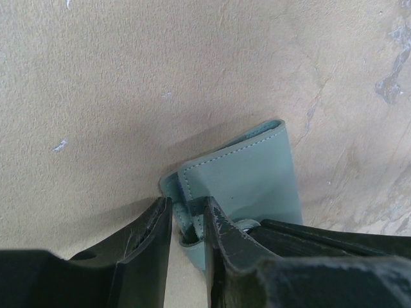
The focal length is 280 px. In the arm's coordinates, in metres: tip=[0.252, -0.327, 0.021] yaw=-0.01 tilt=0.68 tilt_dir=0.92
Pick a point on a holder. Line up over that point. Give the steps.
Holder: pixel (246, 174)
Spot straight below the gripper: (186, 203)
Gap right in the image ≈ 0.035 m
Gap up in the image ≈ 0.012 m
Image right, in the arm's axes = (cos(yaw), sin(yaw)) = (cos(-0.01), sin(-0.01)) = (1.000, -0.010)
Image up, in the arm's axes = (-sin(yaw), cos(yaw)) = (0.010, 1.000)
Move = gap right · image right + gap up · image up = 0.035 · (1.000, -0.010) + 0.012 · (0.010, 1.000) = (0.035, 0.012) m
New position = tip + move = (0.252, -0.327) + (0.035, 0.012) = (0.287, -0.315) m
Length of the move = √(0.035² + 0.012²) = 0.037 m
Lined up already (within 0.02 m)? 0.037 ≥ 0.02, so no
